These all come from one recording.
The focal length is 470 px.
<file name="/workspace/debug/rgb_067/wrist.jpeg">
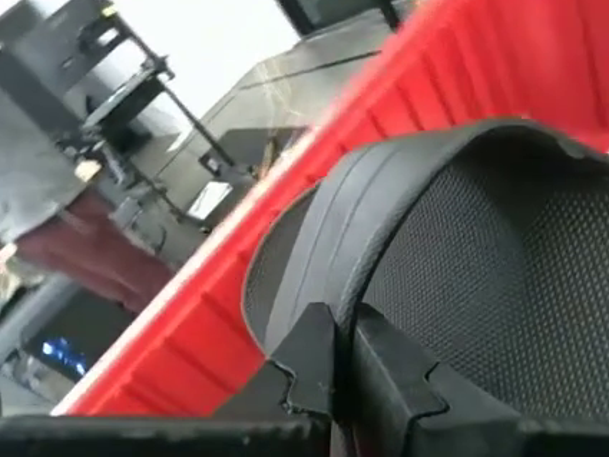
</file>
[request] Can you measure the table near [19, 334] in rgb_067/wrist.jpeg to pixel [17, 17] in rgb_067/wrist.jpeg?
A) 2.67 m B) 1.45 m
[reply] A
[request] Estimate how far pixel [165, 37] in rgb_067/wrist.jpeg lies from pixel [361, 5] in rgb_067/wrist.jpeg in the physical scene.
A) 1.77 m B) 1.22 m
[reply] A
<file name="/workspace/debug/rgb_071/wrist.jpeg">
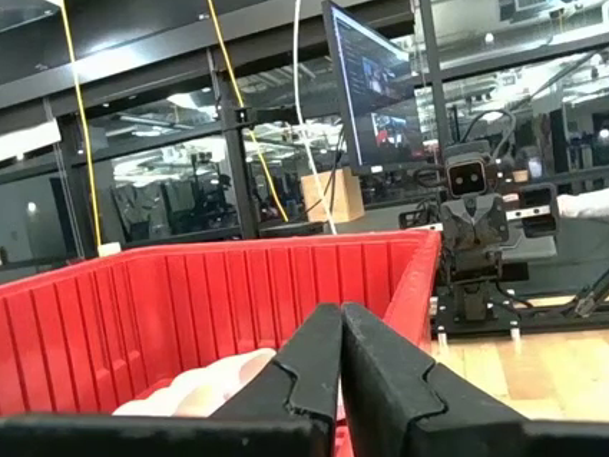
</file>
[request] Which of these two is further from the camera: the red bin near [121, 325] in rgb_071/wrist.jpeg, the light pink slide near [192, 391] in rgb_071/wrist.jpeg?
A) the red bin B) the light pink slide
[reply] A
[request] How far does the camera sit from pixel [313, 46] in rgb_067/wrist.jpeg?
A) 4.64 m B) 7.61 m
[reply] A
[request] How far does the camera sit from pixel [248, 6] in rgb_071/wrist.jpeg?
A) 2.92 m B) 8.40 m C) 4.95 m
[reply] A
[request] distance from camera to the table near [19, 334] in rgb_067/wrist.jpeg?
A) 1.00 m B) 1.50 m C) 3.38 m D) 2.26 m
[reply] D
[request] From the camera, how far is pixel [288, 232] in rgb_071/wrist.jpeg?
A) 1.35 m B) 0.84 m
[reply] A
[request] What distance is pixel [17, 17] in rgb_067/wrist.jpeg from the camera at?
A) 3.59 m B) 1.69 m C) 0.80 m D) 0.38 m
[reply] A
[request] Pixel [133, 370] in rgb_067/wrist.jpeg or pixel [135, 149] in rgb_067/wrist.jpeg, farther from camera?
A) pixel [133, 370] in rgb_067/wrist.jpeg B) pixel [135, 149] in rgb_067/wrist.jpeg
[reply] B
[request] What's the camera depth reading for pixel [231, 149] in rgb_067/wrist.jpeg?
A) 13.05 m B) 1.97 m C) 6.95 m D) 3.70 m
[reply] D
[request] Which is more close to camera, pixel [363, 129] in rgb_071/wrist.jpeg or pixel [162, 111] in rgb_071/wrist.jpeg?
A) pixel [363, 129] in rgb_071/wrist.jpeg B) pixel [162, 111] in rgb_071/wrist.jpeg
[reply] A
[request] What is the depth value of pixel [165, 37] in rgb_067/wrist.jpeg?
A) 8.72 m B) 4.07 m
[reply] B
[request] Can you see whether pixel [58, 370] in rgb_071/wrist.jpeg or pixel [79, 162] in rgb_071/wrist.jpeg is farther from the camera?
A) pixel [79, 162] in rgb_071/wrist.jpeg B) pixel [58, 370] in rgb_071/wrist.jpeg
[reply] A
